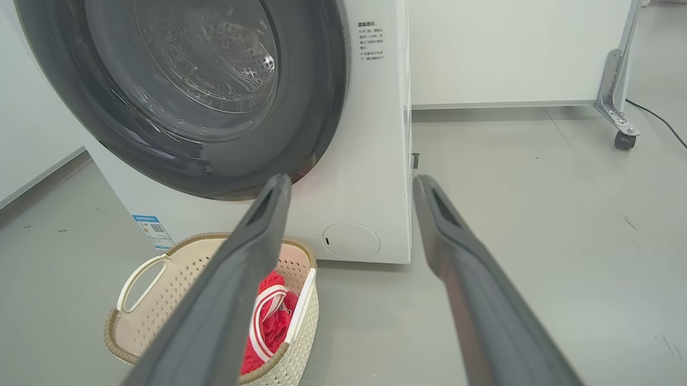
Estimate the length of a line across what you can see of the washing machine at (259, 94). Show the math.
Real size ≈ 47.6 cm
Endpoints: (59, 94), (409, 94)
Size in pixels = 409 − 59 = 350 px
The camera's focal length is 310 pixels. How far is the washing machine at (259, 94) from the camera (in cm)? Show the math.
Distance from the camera = focal length × real size ÷ size in pixels = 310 × 47.6 ÷ 350 = 42.2 cm
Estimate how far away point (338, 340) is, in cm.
48.1
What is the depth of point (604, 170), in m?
0.728
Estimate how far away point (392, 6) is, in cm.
32.5
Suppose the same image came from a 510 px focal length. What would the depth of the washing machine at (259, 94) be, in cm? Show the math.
Distance from the camera = focal length × real size ÷ size in pixels = 510 × 47.6 ÷ 350 = 69.4 cm
